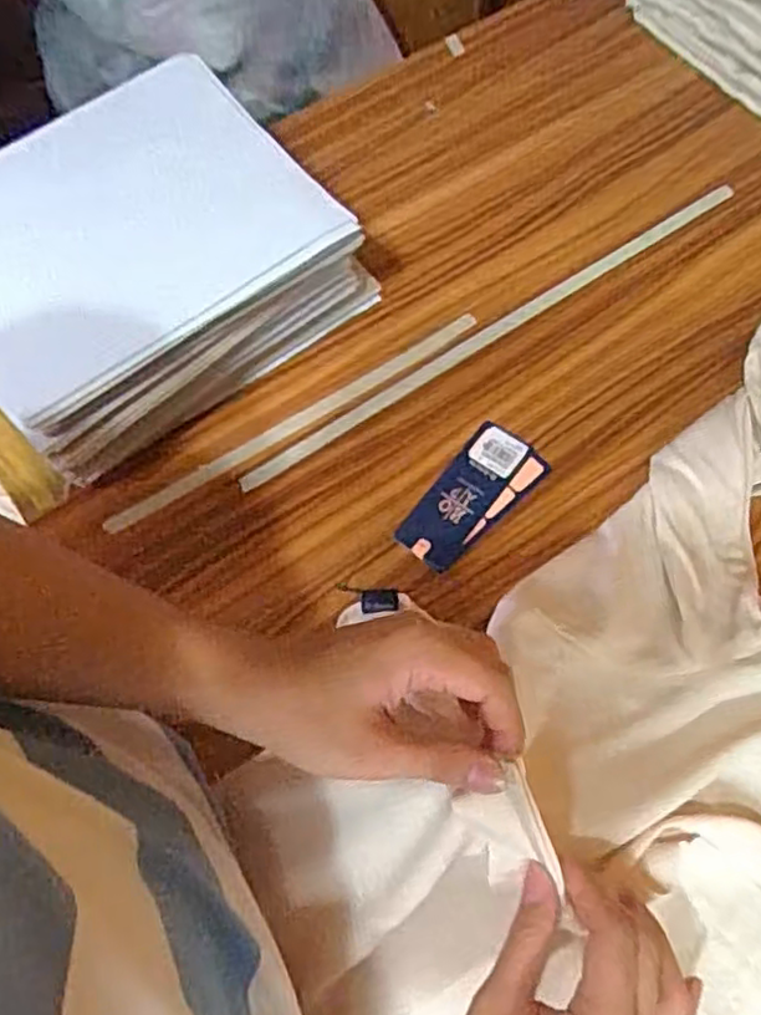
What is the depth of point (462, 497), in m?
0.57
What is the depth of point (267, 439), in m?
0.60
